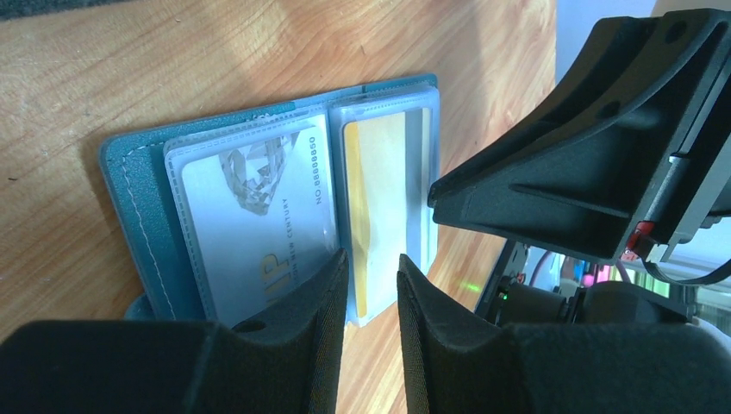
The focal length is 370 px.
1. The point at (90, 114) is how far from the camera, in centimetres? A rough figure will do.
8 cm
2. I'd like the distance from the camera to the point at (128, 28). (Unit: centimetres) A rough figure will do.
9 cm
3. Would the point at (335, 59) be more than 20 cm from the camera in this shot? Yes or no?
no
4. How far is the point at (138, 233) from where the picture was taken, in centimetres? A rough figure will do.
9 cm
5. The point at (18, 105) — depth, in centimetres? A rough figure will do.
7 cm
